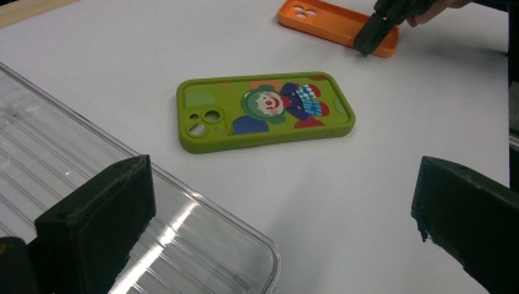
Prompt: Give an estimate of the distance between the orange case at 313,16 and the green clown phone case at 252,110. Use centimeters. Round it.
Response: 21 cm

Prompt: What's the overall length of the green clown phone case at 252,110 in centimeters? Round it.
Response: 15 cm

Prompt: What depth would a depth sensor at the camera report for the orange case at 313,16 in centimeters? Round it.
Response: 36 cm

Prompt: Camera-to-green clown phone case at 252,110 range in centimeters? Round it.
Response: 23 cm

